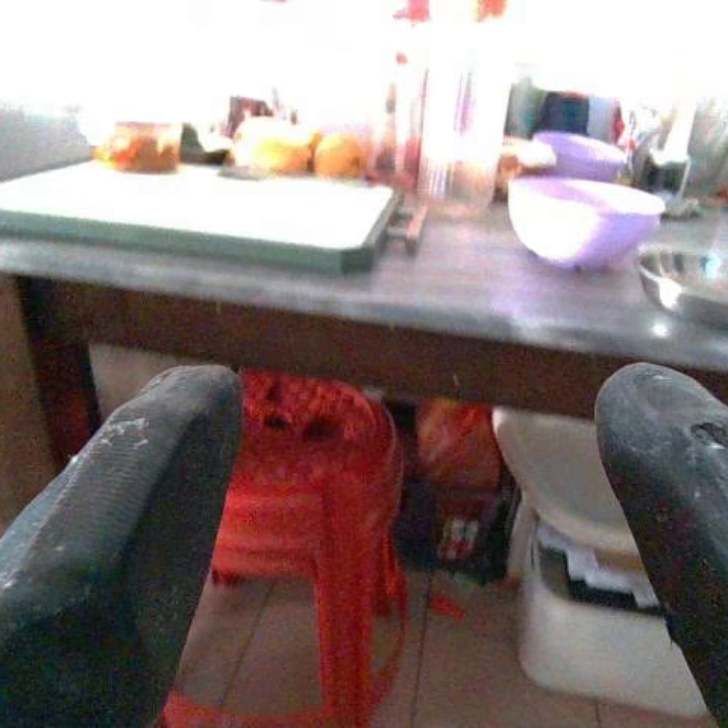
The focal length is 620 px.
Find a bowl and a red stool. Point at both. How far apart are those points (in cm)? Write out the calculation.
Bowl: pixel (578, 223), depth ≈ 48.9 cm
Red stool: pixel (314, 486), depth ≈ 62.7 cm
Offset across the image ≈ 32.3 cm
Depth offset = 62.7 − 48.9 = 13.8 cm
Total distance = √(offset across the image² + depth offset²) = √(32.3² + 13.8²) = 35.1 cm
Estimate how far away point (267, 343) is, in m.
0.48
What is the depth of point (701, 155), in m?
0.93
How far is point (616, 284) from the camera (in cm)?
49.3
